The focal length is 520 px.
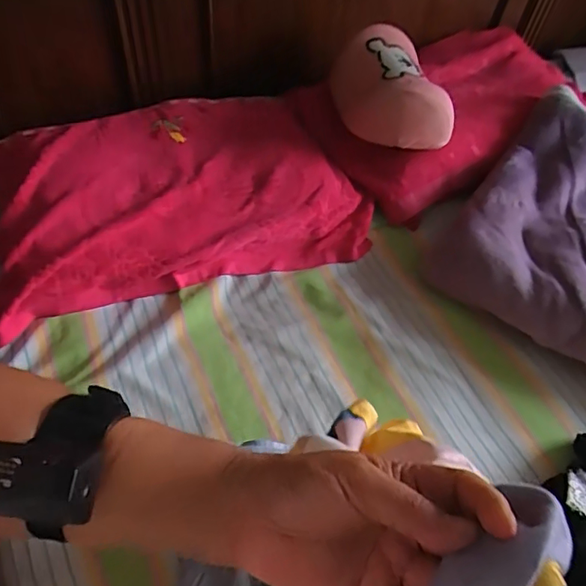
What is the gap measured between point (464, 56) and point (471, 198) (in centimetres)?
46.5

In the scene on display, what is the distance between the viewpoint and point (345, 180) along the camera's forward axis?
987mm

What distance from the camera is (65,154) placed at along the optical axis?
2.814ft

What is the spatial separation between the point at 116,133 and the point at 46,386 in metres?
0.718

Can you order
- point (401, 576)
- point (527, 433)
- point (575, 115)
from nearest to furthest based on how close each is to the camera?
point (401, 576)
point (527, 433)
point (575, 115)

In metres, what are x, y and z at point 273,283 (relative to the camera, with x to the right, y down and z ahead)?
(-0.033, -0.016, 0.884)

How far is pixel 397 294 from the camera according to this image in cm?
87.4

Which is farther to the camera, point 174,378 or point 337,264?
point 337,264

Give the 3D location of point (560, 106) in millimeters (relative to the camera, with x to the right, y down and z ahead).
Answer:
(520, -364, 1009)

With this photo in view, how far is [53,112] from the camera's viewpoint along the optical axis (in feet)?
3.646

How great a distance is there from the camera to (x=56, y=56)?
90.8 centimetres

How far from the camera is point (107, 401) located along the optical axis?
0.303 meters

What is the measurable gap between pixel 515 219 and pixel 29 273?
78.5 cm

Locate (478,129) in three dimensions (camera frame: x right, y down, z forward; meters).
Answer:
(0.366, -0.323, 1.022)

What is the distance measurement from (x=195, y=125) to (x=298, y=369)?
518 mm

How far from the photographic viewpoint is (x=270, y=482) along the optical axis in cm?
26.7

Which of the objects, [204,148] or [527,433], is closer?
[527,433]

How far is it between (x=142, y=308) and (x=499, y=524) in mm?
696

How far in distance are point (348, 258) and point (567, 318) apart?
1.185 ft

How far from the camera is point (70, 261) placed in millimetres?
778

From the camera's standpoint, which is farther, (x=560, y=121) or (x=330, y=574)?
(x=560, y=121)

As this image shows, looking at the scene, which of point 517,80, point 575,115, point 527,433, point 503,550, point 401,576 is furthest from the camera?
point 517,80

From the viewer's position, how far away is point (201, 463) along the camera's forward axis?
11.34 inches
